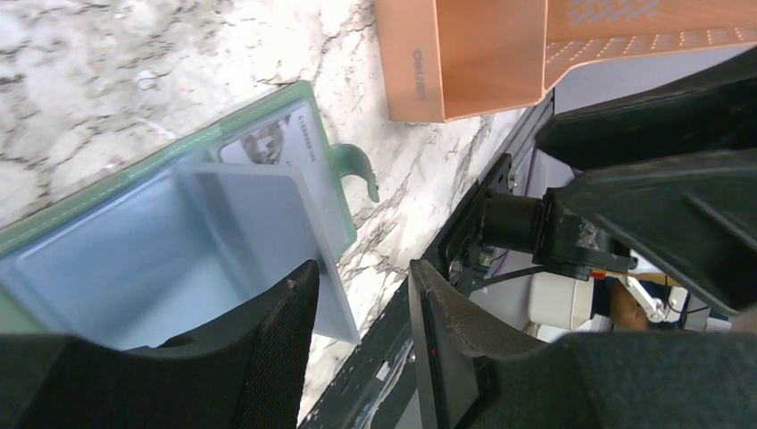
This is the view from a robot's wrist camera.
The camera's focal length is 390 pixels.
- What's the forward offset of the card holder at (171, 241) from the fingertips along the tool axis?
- 1.3 cm
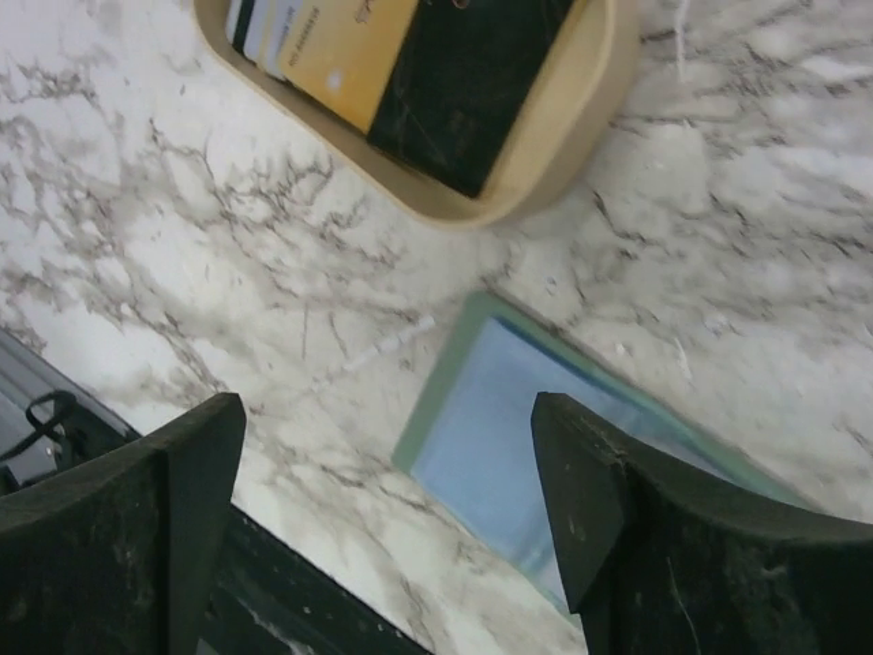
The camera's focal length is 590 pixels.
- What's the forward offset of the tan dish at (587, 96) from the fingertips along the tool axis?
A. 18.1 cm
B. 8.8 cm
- B. 8.8 cm
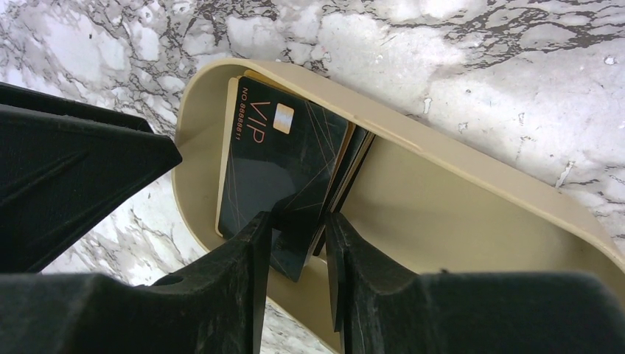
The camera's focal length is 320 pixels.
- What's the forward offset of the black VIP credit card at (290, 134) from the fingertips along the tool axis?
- 1.6 cm
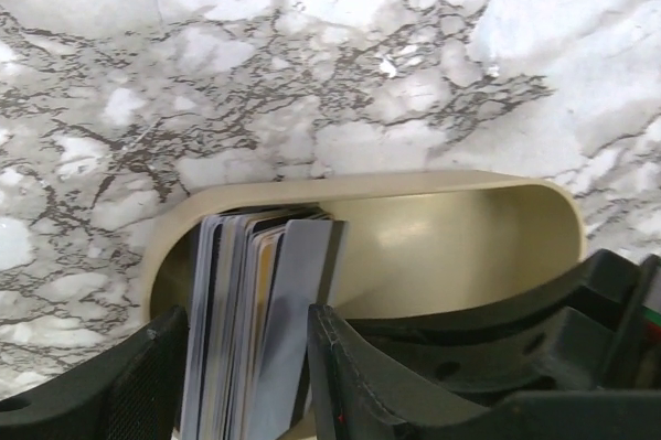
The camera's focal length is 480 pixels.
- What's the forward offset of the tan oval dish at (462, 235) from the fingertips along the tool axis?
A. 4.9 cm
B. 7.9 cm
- B. 7.9 cm
